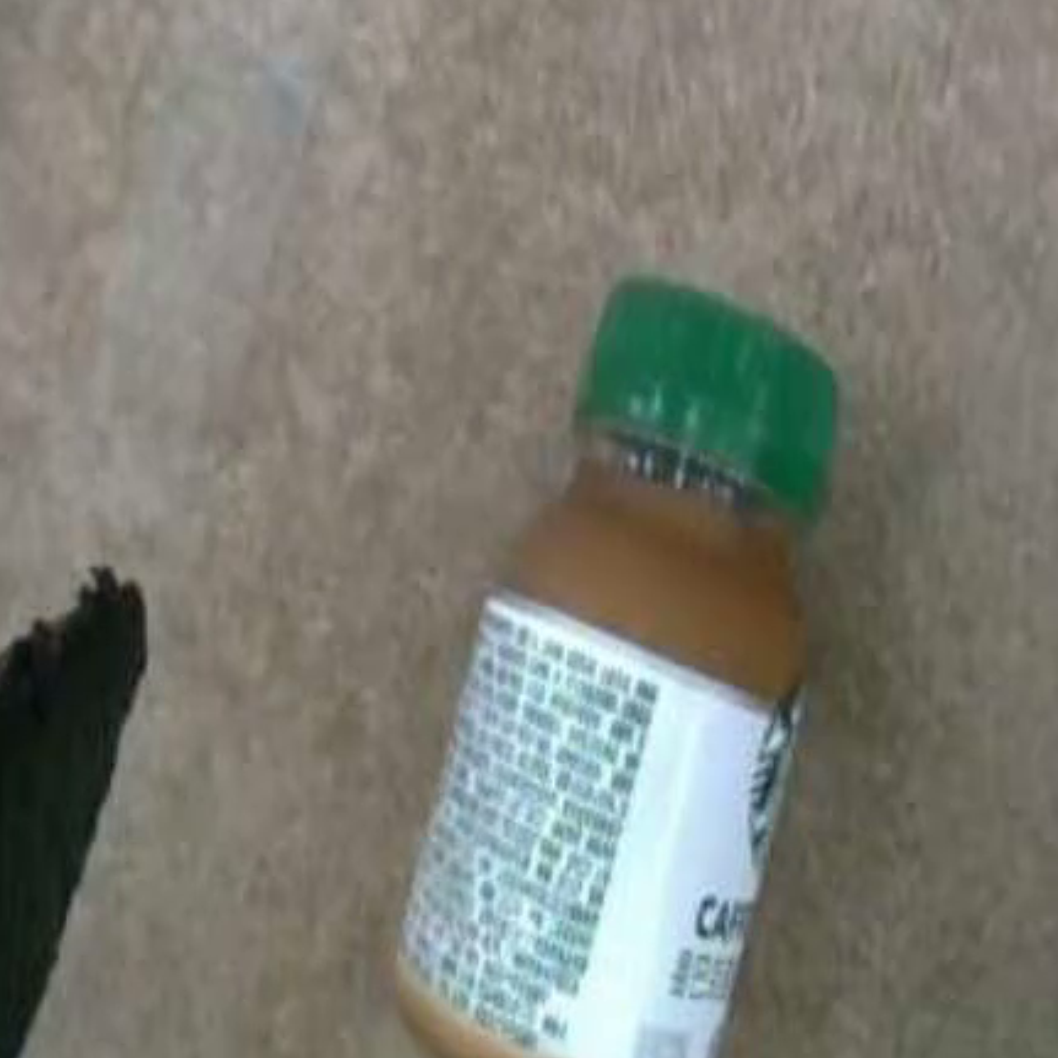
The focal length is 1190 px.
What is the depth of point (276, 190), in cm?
26.1
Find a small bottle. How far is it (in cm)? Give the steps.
Position in the image: (607, 806)
Edge pixels: (430, 822), (753, 907)
Size in pixels = √((753 - 430)² + (907 - 822)²) = 334 px
Physical size ≈ 4.8 cm
Depth = focal length · physical size / size in pixels = 1190 · 4.8 / 334 = 17.1 cm
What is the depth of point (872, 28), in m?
0.202
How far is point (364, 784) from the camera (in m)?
0.238
